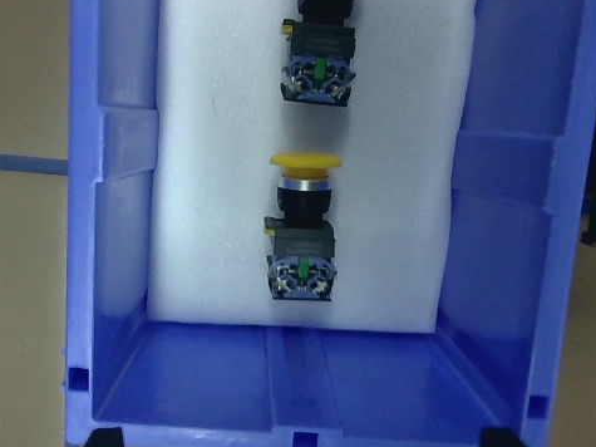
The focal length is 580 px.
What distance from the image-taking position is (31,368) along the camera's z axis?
0.371 metres

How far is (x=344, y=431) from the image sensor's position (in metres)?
0.248

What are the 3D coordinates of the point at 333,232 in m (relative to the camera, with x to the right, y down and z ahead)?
(0.018, 0.005, 0.309)

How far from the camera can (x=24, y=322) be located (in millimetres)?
366

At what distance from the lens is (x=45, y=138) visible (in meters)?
0.350

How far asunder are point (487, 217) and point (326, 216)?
89 millimetres

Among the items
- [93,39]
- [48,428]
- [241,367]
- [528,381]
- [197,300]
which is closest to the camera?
[93,39]

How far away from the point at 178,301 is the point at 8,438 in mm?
164

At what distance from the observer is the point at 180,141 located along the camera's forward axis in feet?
1.068

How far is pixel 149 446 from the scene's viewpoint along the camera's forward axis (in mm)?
240

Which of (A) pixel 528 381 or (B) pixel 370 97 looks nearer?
(A) pixel 528 381

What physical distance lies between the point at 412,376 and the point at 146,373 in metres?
0.134

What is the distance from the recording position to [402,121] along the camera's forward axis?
1.089ft

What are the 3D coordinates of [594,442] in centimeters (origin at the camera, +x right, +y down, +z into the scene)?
(20.2, 15.0, 40.9)

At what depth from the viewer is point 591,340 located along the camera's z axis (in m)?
0.396

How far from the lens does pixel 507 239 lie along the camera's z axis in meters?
0.269

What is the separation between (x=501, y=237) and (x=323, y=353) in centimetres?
11.2

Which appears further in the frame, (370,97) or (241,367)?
(370,97)

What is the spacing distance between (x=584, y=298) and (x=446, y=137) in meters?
0.152

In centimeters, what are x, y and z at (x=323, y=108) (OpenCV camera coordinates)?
(1.4, -6.4, 32.8)

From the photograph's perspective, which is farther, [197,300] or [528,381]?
[197,300]

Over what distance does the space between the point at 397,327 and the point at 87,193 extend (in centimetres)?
20.3

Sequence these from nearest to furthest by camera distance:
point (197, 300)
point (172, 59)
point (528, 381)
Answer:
point (528, 381)
point (172, 59)
point (197, 300)
